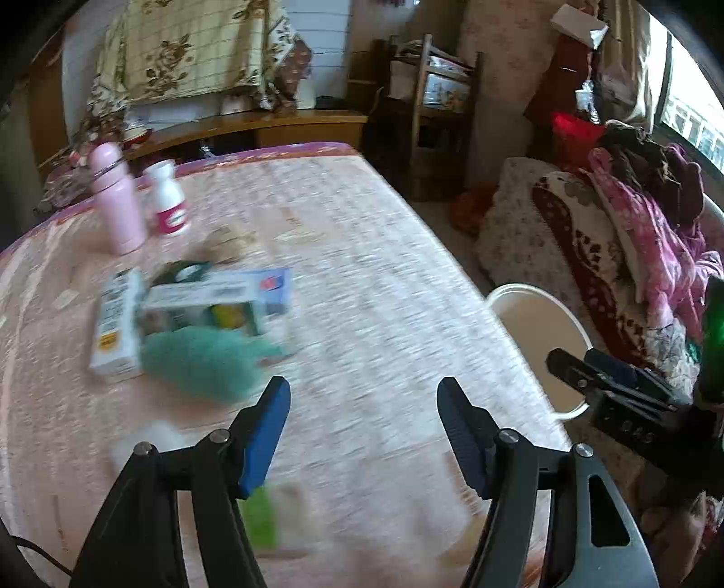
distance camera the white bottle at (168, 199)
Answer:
0.287 meters
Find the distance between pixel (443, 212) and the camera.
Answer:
1.329 meters
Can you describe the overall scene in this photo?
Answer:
Two dark gripper fingers reach over a bed or table covered in a pale patterned cloth, with bottles, small boxes and a teal-green bundle on its left side. Behind it are a wooden ledge with a floral cloth hanging above it and a wooden chair. On the right, clothes and patterned fabrics are piled near a window, with a pale round tub on the floor.
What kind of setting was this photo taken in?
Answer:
A cluttered room in a home
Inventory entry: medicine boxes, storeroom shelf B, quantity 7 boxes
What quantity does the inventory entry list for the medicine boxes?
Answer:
The entry lists 7 boxes.
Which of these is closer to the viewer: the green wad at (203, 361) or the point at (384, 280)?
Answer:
the green wad
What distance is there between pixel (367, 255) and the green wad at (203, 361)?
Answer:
0.226 meters
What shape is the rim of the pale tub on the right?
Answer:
Round
